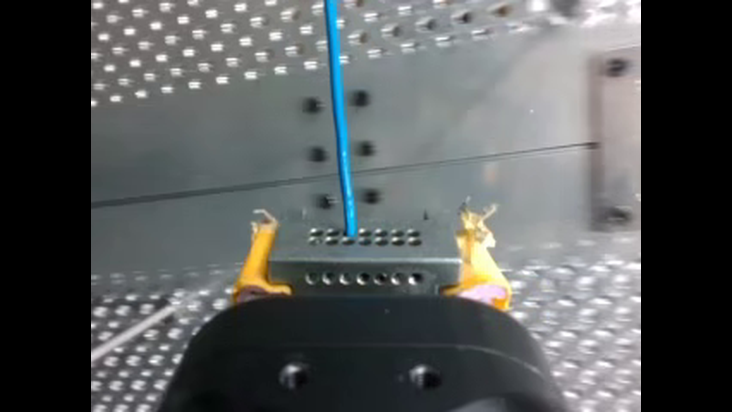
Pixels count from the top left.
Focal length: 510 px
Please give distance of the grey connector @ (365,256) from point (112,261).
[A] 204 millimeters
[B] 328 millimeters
B
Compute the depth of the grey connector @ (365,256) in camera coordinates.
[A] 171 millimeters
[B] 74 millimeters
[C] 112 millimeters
C
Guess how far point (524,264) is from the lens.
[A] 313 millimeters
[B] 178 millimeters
A
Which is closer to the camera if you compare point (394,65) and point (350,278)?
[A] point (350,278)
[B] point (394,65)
A
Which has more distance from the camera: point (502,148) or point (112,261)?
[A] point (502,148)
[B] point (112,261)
B
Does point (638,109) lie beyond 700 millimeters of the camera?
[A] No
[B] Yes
A
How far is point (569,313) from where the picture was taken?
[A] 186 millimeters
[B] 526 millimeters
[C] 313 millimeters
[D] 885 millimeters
C
